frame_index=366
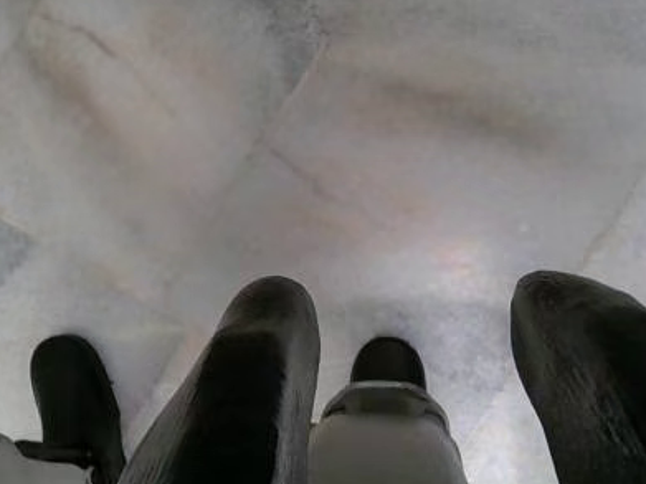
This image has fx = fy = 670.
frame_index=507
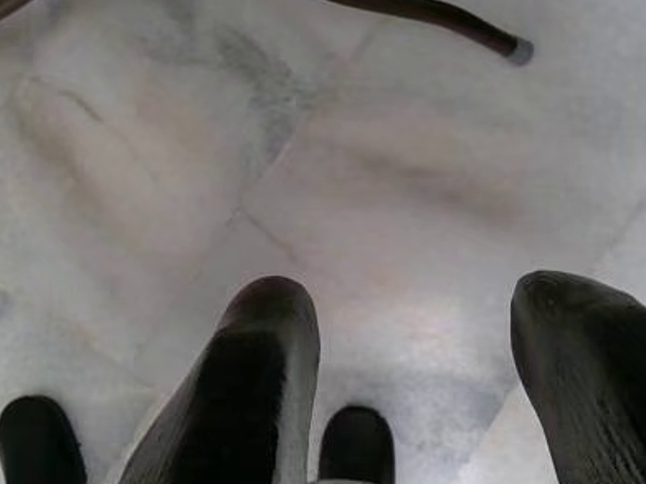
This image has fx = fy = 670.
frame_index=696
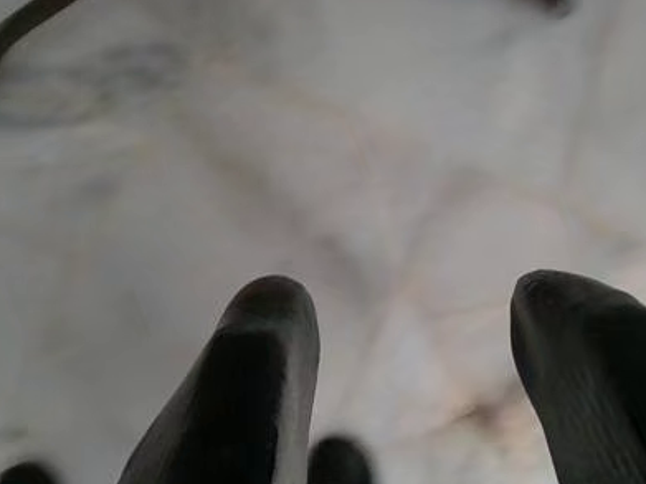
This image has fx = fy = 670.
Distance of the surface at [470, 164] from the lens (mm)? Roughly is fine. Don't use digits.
Seven hundred twelve millimetres.
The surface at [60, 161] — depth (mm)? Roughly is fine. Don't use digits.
Seven hundred ninety-one millimetres.
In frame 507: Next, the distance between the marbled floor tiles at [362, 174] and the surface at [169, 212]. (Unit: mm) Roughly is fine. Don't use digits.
Two hundred two millimetres.
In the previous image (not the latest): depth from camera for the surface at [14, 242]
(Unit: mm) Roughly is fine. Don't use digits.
Seven hundred millimetres.
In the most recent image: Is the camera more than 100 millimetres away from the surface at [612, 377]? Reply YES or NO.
NO.
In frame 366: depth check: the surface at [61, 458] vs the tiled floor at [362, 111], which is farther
The tiled floor at [362, 111].
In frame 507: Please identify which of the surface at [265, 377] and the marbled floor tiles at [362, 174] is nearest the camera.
The surface at [265, 377].
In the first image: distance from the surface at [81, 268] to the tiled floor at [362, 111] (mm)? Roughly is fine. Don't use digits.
Three hundred twenty-one millimetres.
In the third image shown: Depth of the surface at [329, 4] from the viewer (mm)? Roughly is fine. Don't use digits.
Eight hundred two millimetres.
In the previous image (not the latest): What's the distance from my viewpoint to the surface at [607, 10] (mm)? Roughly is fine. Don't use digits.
Seven hundred five millimetres.
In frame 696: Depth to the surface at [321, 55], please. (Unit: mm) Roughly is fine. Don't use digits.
Seven hundred eighty-six millimetres.
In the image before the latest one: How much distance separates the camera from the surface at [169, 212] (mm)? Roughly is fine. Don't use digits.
Six hundred ninety-three millimetres.
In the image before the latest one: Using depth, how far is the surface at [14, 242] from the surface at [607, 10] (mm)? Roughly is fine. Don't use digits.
Six hundred sixty-nine millimetres.
